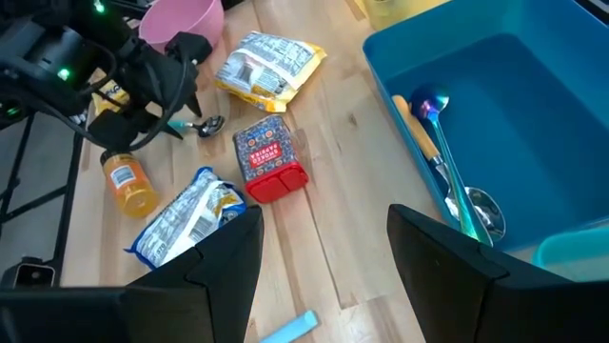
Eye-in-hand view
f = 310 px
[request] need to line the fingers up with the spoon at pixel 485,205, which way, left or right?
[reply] right
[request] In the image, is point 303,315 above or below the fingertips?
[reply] below
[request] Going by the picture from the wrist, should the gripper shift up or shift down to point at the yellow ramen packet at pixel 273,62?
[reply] up
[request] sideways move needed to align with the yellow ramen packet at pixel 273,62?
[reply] left: 5.0 cm
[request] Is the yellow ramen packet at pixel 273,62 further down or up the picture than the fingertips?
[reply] up
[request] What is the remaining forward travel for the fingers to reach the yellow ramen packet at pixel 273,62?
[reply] 34.5 cm
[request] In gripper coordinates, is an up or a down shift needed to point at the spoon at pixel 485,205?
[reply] down
